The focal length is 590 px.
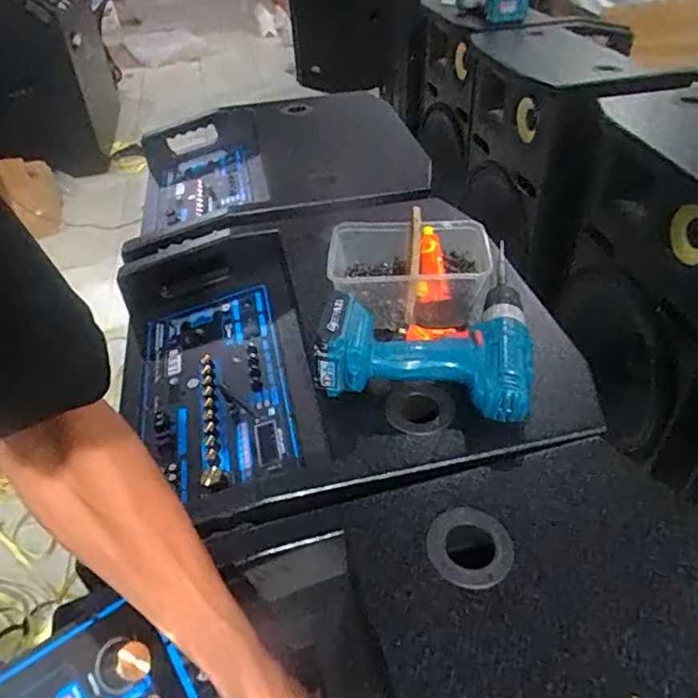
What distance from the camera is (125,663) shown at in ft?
1.20

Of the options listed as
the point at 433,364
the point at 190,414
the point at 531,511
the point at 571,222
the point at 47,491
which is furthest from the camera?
the point at 571,222

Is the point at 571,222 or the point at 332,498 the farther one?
the point at 571,222

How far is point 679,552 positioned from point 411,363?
10.63 inches

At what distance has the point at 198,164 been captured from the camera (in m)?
1.20

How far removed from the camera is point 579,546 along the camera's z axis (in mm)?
468

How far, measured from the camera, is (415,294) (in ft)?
2.10

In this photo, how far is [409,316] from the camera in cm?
66.1

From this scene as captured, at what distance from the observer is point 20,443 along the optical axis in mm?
340

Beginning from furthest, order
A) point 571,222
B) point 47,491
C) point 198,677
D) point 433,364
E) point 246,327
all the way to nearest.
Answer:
point 571,222 → point 246,327 → point 433,364 → point 198,677 → point 47,491

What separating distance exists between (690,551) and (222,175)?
0.99m

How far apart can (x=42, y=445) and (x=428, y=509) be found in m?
0.30

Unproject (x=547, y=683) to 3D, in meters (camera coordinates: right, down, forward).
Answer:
(0.132, 0.223, 0.394)

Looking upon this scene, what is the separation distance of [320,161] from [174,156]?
0.35m

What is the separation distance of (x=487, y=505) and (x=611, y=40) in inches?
53.76

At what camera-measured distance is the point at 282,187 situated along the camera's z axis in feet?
3.44

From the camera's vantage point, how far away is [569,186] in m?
1.35

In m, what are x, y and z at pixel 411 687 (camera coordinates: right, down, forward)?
(0.042, 0.225, 0.393)

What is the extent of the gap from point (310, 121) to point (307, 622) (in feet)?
3.02

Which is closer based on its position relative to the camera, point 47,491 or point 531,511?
point 47,491

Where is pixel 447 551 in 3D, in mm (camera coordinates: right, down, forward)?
(77, 159, 464)

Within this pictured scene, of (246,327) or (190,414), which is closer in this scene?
(190,414)

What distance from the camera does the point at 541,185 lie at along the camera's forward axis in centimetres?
144.5
